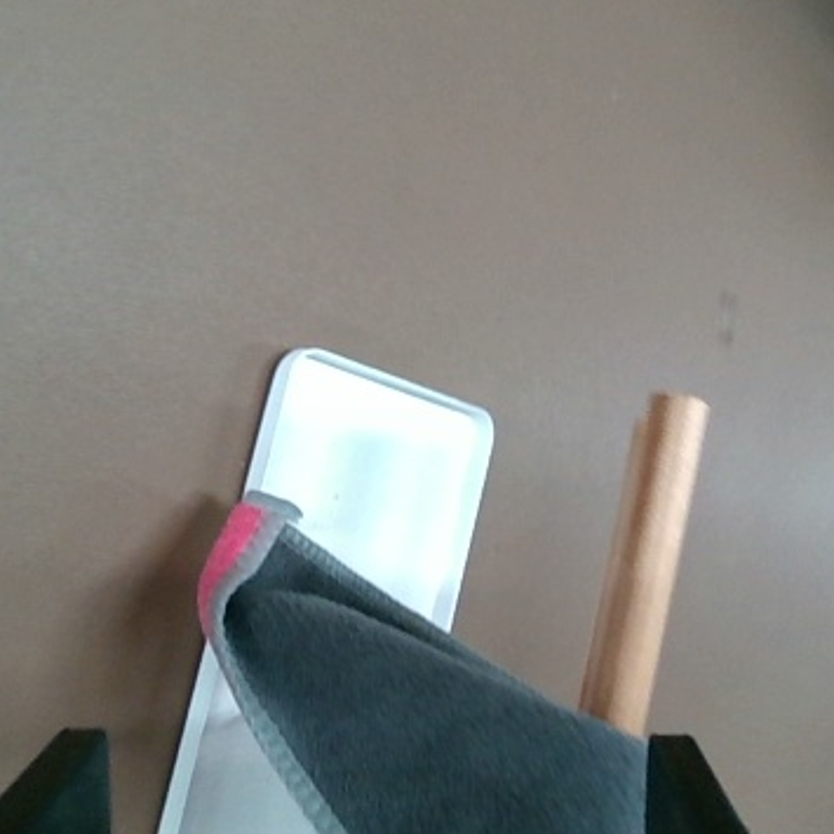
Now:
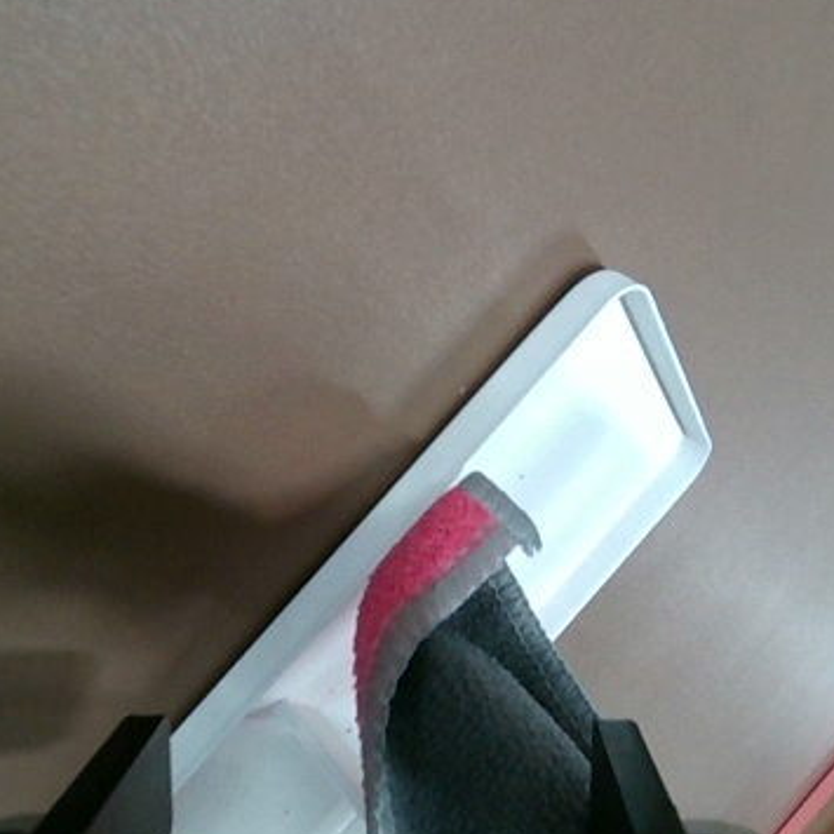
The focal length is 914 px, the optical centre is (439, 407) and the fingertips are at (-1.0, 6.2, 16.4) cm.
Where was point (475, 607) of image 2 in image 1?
[302, 574]
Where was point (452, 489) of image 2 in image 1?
[237, 509]
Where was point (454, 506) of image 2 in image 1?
[237, 515]
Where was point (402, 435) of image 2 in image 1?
[212, 503]
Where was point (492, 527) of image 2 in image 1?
[265, 516]
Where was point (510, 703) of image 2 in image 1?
[336, 618]
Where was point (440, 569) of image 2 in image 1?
[238, 553]
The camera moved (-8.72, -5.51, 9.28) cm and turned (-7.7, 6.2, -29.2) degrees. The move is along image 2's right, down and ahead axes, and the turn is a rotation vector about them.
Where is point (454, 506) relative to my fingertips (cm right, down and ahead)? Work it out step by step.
Match in image 1: (237, 515)
Lens distortion: small
Without the rotation = (237, 515) rotated by (7.7, -6.2, 29.2) degrees = (137, 257)
Disparity in x = 137 - 454 = -317 px
Pixels from centre = 137 - 439 = -302 px
Depth = (focal length * move right - pixels from centre * move ahead) / disparity = (914 * (-8.72) - (-302) * 9.28) / (-317) = (-7970.08 - (-2802.56)) / (-317) = -5167.52 / (-317) = 16.3 cm
Right of the camera = (x - centre x) * depth / focal length = (454 - 439) * 16.3 / 914 = 0.3 cm
Down from the camera = (y - centre y) * depth / focal length = (506 - 407) * 16.3 / 914 = 1.8 cm
From the fingertips = (right, down, depth) - fingertips = (0.3, 1.8, 16.3) - (-1.0, 6.2, 16.4) = (1.3, -4.4, -0.1) cm
Would the fingertips close on that exact spot? no
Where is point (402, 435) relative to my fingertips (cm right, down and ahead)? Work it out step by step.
Match in image 1: (212, 503)
Lens distortion: small
Without the rotation = (212, 503) rotated by (7.7, -6.2, 29.2) degrees = (119, 233)
Disparity in x = 119 - 402 = -283 px
Pixels from centre = 119 - 439 = -320 px
Depth = (focal length * move right - pixels from centre * move ahead) / disparity = (914 * (-8.72) - (-320) * 9.28) / (-283) = (-7970.08 - (-2969.6)) / (-283) = -5000.48 / (-283) = 17.7 cm
Right of the camera = (x - centre x) * depth / focal length = (402 - 439) * 17.7 / 914 = -0.7 cm
Down from the camera = (y - centre y) * depth / focal length = (435 - 407) * 17.7 / 914 = 0.5 cm
From the fingertips = (right, down, depth) - fingertips = (-0.7, 0.5, 17.7) - (-1.0, 6.2, 16.4) = (0.3, -5.7, 1.3) cm
Would the fingertips close on that exact spot? no
